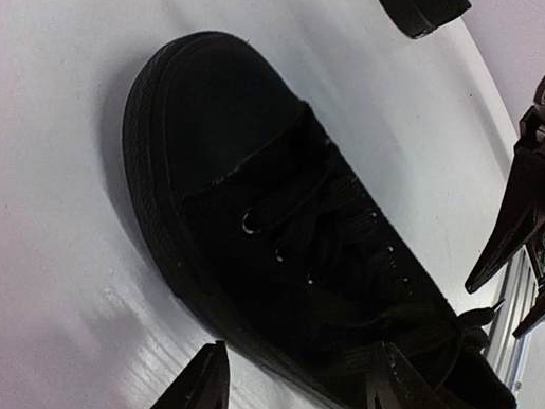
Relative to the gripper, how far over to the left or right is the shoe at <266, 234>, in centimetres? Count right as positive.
-1.3
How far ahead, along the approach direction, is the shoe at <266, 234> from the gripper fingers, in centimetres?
3.9
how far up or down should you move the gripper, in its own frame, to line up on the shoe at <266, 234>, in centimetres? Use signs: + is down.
-1.6
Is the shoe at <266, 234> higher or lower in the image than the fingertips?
higher
